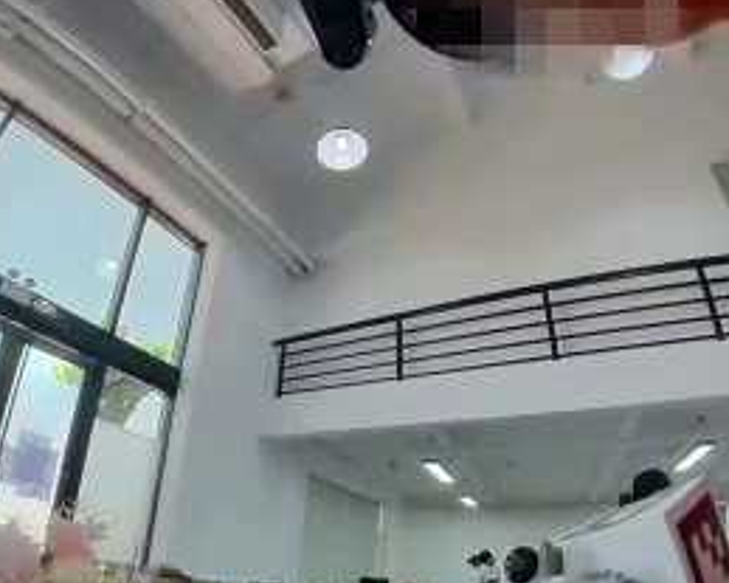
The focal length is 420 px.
How far apart are the spot at 350,463 and the spot at 468,299 in real space, point to point?
(A) 29 feet (B) 47 feet (C) 18 feet (D) 11 feet

D

How far apart are the spot at 187,356 and the spot at 263,164 in real space, point to point?
(A) 9 feet (B) 1 foot (C) 2 feet (D) 4 feet

A

How far apart are the spot at 144,153 and the spot at 52,280 in real space, point to point?
(A) 3 feet (B) 6 feet

B

Estimate the distance between the camera and the spot at 263,164.
(A) 19 feet (B) 13 feet

A

